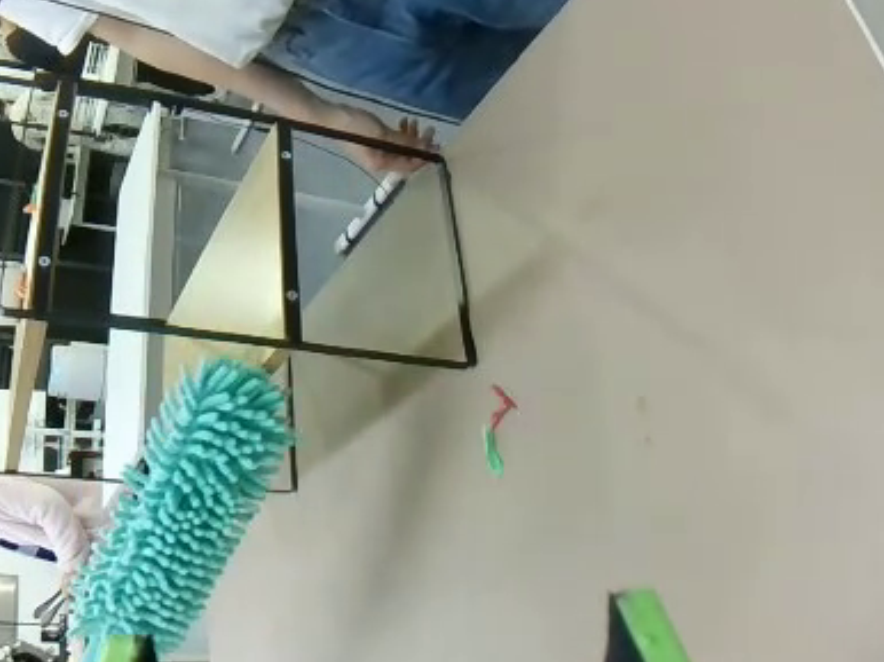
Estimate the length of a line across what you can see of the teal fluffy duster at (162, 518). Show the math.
Real size ≈ 9.9 cm
Edge pixels: (120, 497), (230, 554)
Size in the image = √((230 - 120)² + (554 - 497)²) = 124 px
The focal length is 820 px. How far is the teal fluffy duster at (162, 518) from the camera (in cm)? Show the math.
Depth = focal length · real size / size in the image = 820 · 9.9 / 124 = 65.5 cm
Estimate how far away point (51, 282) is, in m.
0.51
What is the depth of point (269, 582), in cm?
102.9
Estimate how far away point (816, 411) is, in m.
0.36
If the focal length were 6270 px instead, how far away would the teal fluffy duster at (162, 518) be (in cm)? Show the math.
Depth = focal length · real size / size in the image = 6270 · 9.9 / 124 = 500.6 cm
